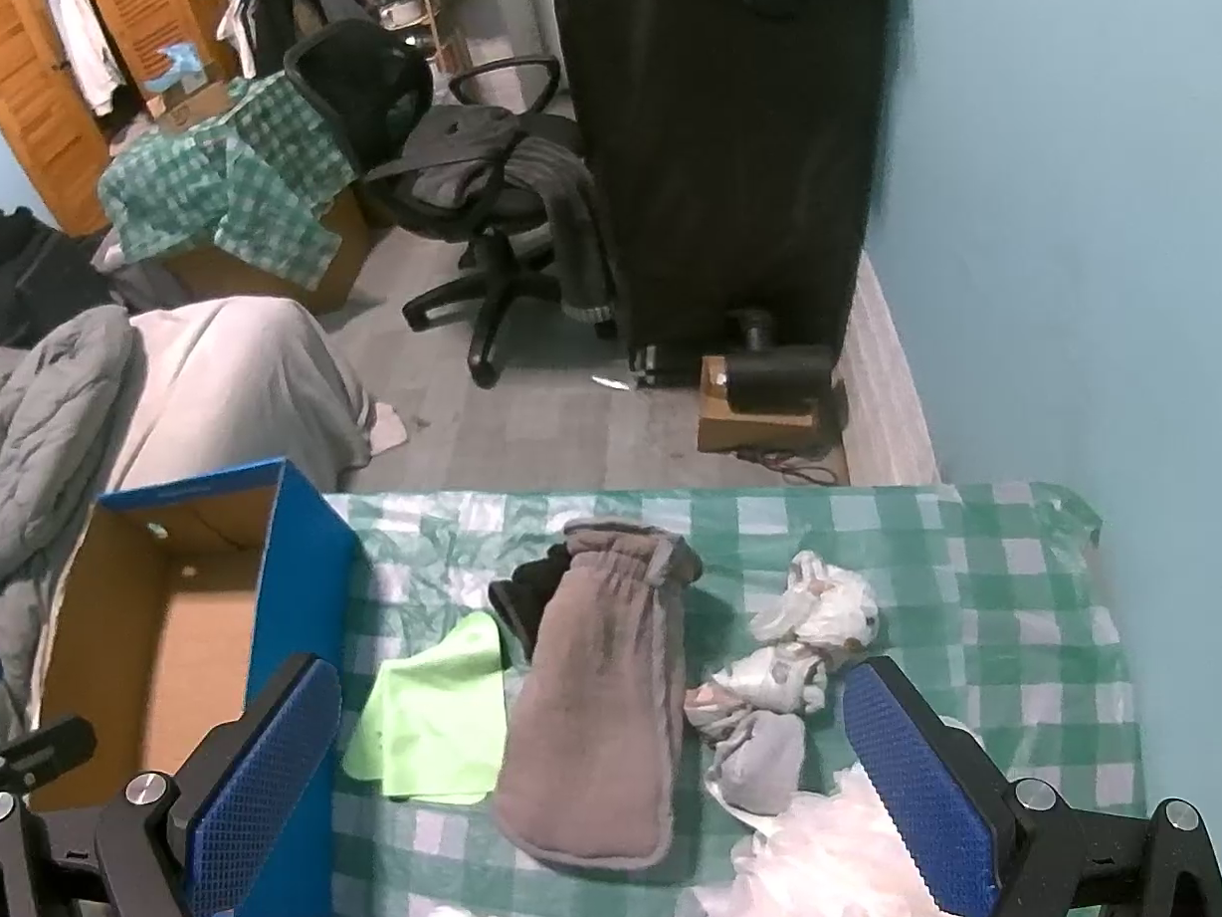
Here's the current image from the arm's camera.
Input: How wide is the grey mitten @ (x=596, y=719) where the fingers would close on it? No need to be exact.
Output: Approximately 92 mm
Input: How far into the scene is the blue-rimmed cardboard box @ (x=198, y=584), counting from the camera? No need to be exact.
Output: Approximately 470 mm
